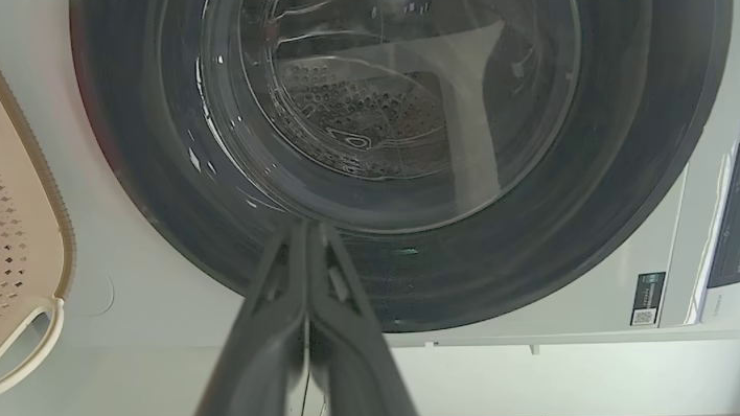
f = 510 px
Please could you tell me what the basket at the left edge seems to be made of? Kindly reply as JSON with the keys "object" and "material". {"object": "basket", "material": "plastic"}
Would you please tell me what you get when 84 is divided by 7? 12
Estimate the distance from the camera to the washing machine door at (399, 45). 433 millimeters
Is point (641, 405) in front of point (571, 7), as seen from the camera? No
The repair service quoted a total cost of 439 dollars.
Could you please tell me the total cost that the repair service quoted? The repair service quoted 439 dollars.
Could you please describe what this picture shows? A dark gripper reaches towards the round glass door of a front-loading washing machine, with part of a beige basket visible at the left.
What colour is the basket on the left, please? Beige
